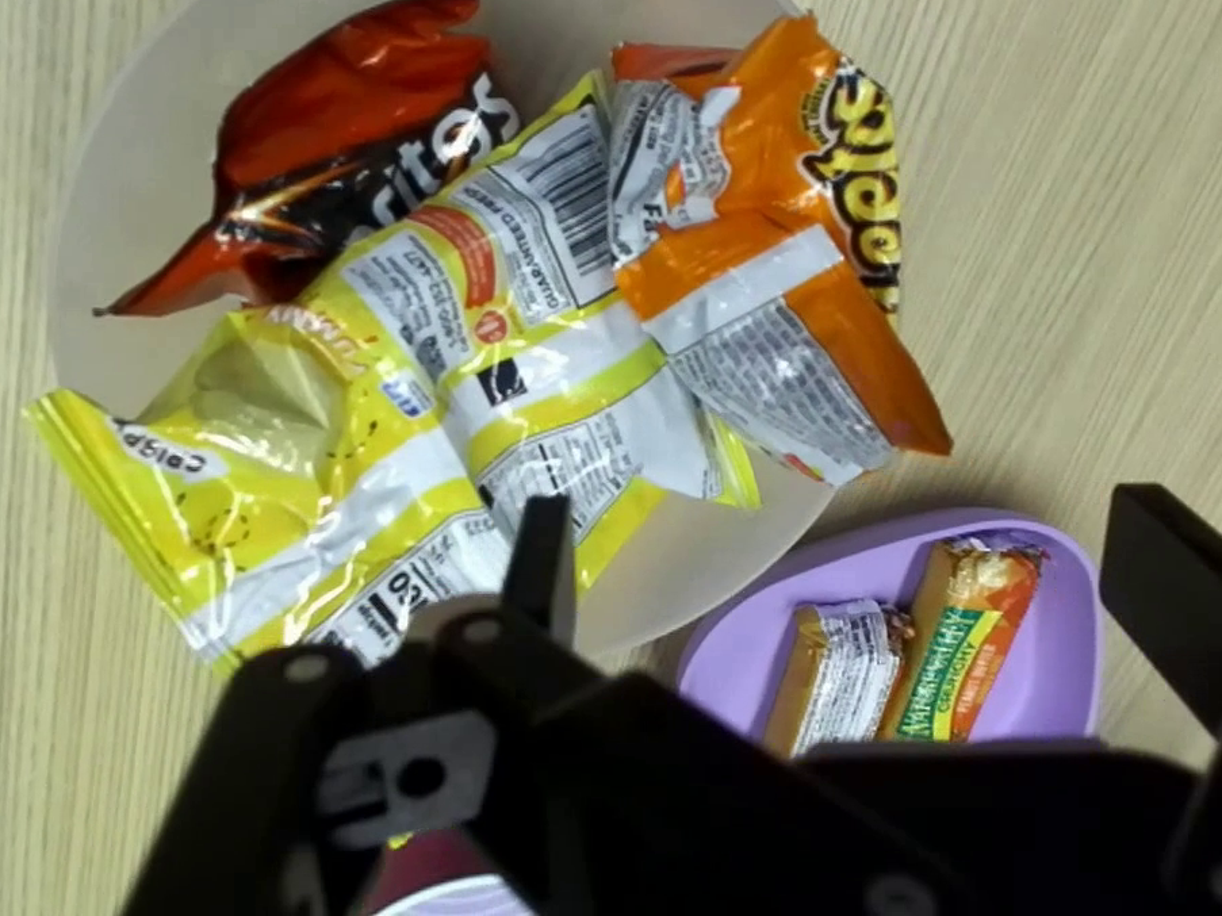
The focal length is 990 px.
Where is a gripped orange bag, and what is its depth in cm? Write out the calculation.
Location: (757, 230)
Edge pixels: (730, 63), (804, 473)
Size in the image = √((804 − 730)² + (473 − 63)²) = 417 px
Real size ≈ 8.6 cm
Depth = focal length × real size ÷ size in the image = 990 × 8.6 ÷ 417 = 20.4 cm
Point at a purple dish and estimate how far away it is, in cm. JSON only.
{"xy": [858, 566], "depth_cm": 40.3}
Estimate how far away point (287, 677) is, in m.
0.105
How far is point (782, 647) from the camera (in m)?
0.413
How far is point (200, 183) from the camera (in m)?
0.225
